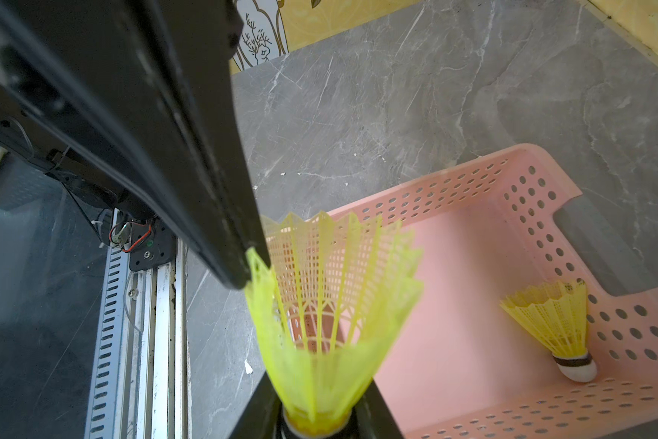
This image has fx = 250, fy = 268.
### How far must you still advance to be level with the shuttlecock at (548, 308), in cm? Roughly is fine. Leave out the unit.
13

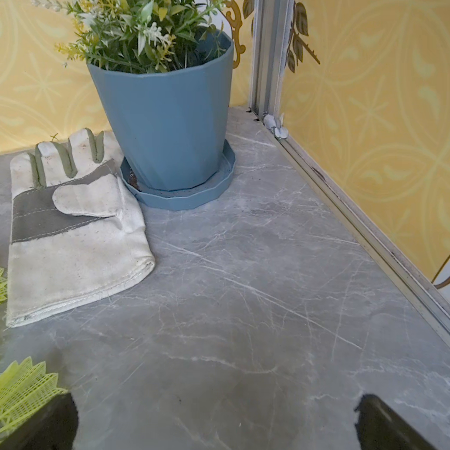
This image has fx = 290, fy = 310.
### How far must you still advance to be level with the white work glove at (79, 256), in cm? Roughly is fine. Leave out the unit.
18

